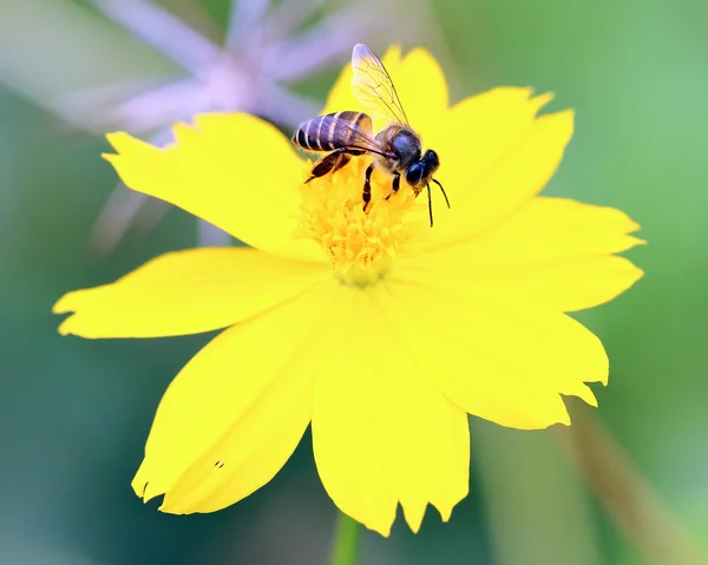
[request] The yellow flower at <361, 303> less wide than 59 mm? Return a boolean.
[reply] True
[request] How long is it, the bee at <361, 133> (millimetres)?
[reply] 13 mm
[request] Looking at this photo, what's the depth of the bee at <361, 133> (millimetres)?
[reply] 87 mm
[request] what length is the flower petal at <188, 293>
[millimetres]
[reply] 17 mm
